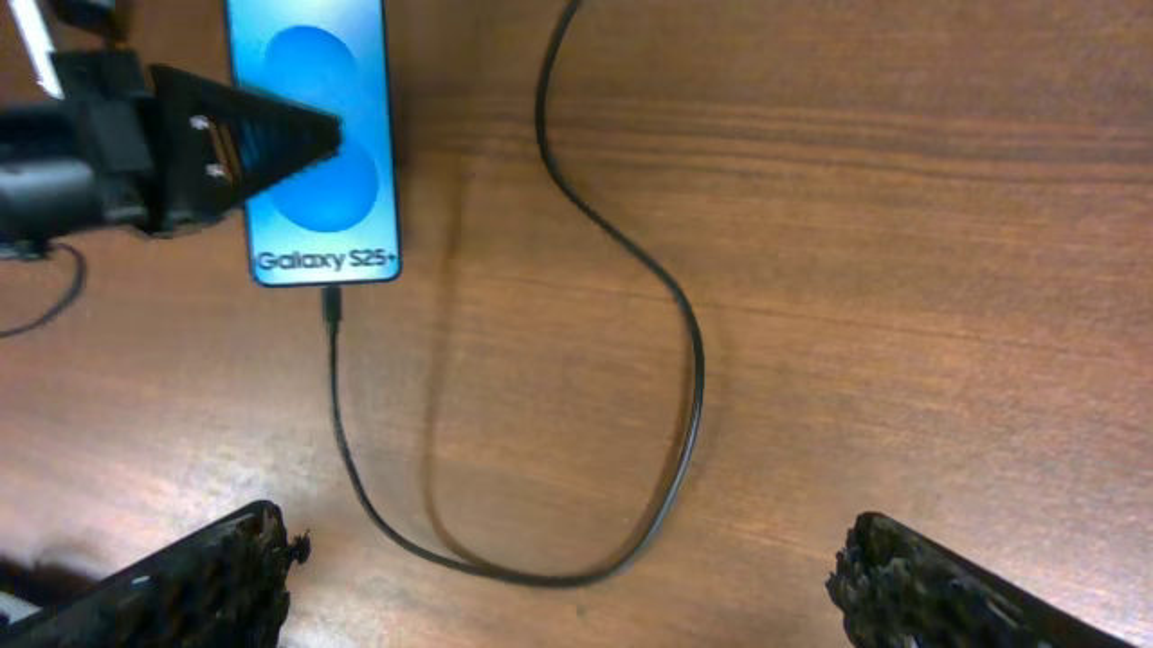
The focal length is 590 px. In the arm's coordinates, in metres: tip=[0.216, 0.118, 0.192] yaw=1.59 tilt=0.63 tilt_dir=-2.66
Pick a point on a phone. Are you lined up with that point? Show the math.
Phone: at (307, 45)
Where the gripper would land, going straight down: (700, 446)
Offset right in the image ≈ -0.179 m
Offset up in the image ≈ 0.194 m
Image right, in the arm's axes = (cos(yaw), sin(yaw)) = (cos(1.59), sin(1.59)) = (-0.019, 1.000)
Image up, in the arm's axes = (-sin(yaw), cos(yaw)) = (-1.000, -0.019)
Move = offset right × image right + offset up × image up = -0.179 × (-0.019, 1.000) + 0.194 × (-1.000, -0.019) = (-0.191, -0.183) m
Target = tip + move = (0.216, 0.118) + (-0.191, -0.183) = (0.025, -0.065) m
Distance to move = √((-0.191)² + (-0.183)²) = 0.265 m
Lined up (within 0.02 m)? 0.265 ≥ 0.02, so no
